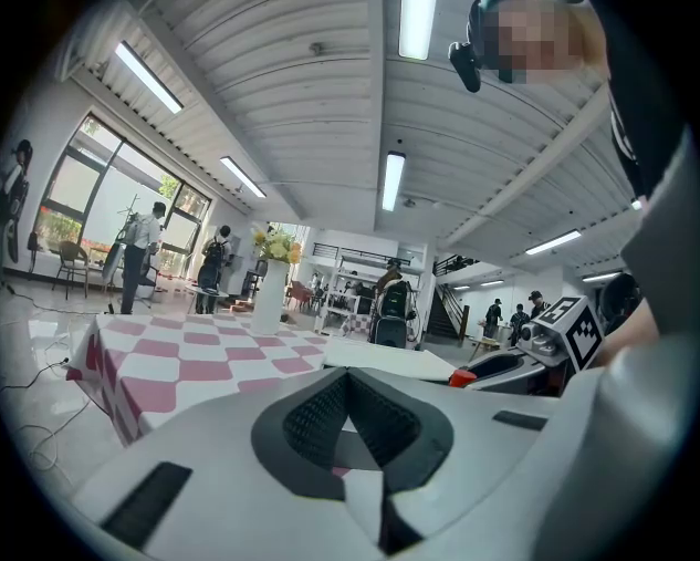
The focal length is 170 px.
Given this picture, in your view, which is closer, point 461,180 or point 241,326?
point 241,326

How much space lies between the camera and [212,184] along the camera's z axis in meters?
3.098

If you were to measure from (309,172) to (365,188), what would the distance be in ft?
3.506

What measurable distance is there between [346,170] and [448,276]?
5.671 metres

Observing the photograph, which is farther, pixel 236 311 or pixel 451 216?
pixel 236 311

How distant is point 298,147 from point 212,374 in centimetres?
294.9

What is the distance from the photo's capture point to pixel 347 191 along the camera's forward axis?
3066mm

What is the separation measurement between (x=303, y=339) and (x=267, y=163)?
330.4 cm

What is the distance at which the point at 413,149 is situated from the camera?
1.775 metres

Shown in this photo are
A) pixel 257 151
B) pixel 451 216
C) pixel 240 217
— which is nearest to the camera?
pixel 257 151

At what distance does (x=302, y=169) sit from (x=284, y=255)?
2.928 metres

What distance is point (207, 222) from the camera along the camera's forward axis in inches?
127.62

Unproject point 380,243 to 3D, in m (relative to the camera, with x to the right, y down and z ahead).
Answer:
(1.014, -1.201, 5.356)

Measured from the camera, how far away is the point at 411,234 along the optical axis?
4097 millimetres

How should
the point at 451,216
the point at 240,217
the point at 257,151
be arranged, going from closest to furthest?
the point at 257,151
the point at 451,216
the point at 240,217

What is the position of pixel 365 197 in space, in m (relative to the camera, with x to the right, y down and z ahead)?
(0.306, -1.658, 3.123)

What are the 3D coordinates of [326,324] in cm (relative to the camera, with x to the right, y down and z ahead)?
(-56.6, 108.0, 397.2)

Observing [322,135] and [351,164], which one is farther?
[351,164]

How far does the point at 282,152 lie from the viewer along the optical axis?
2.221m

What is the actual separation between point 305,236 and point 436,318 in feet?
19.272

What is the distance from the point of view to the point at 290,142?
199.9 centimetres

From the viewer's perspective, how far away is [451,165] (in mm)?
1811

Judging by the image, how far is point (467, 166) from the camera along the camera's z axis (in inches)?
67.88
